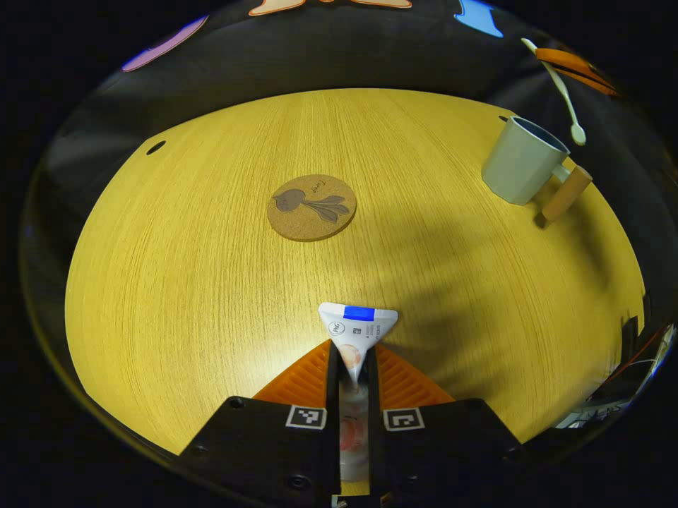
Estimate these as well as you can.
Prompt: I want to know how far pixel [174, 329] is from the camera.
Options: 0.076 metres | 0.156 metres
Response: 0.156 metres

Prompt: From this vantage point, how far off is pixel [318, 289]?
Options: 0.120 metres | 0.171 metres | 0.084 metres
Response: 0.171 metres

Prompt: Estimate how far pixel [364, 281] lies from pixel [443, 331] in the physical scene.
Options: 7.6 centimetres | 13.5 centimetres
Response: 7.6 centimetres

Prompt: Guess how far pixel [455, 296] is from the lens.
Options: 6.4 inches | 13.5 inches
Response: 6.4 inches

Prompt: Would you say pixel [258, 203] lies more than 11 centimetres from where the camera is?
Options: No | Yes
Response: Yes

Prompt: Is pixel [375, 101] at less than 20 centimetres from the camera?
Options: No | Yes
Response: No

